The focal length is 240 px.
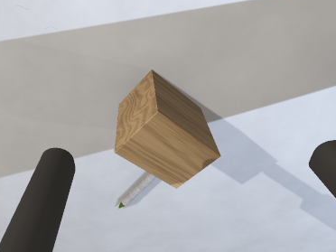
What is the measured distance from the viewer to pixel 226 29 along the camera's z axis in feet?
0.646

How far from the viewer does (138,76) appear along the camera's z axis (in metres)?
0.213

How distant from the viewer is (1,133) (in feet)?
0.759

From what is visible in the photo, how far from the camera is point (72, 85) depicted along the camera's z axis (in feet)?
0.685

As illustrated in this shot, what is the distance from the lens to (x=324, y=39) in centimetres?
21.4

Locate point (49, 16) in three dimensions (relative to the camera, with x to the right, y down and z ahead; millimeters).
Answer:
(-91, -85, 171)

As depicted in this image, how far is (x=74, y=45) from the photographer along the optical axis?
0.187m

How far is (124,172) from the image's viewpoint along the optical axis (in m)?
0.285

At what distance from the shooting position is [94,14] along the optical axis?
17.5cm

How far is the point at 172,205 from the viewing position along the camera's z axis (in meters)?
0.331

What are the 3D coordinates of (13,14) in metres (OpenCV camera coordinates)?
(-0.119, -0.085, 0.167)
